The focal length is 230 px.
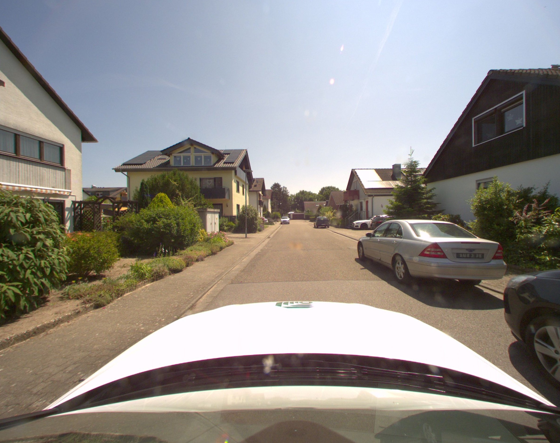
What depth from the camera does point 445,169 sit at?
1204cm

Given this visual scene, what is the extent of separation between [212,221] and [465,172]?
16.6 m

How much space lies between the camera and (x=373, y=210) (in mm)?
24189

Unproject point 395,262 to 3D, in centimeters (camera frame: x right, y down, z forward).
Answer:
(270, 94, 522)

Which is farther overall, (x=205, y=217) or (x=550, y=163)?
(x=205, y=217)

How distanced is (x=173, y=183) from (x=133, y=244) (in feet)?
29.3

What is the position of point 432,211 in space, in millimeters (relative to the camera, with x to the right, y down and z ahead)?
(8202, -543, 11763)

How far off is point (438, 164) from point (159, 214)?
14524mm

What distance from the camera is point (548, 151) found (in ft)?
22.8

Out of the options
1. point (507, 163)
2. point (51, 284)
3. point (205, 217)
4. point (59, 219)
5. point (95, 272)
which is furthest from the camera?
point (205, 217)

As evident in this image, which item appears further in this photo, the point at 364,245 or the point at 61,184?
the point at 61,184

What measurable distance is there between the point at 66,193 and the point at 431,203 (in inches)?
741

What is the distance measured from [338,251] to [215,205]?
18.5 metres

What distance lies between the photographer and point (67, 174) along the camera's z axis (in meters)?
11.7

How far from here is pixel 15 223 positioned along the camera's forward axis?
332 centimetres

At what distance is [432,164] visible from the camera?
42.0 feet

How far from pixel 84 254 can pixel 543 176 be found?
13.6 m

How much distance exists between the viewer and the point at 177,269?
664 cm

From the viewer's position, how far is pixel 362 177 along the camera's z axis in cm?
2635

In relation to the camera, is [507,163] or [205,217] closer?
[507,163]

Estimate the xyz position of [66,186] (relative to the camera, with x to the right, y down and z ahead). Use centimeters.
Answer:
(-1047, -173, 1169)

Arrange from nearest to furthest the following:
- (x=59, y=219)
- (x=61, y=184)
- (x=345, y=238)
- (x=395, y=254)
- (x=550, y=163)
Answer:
(x=59, y=219)
(x=395, y=254)
(x=550, y=163)
(x=61, y=184)
(x=345, y=238)

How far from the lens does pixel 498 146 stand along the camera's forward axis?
8779 millimetres
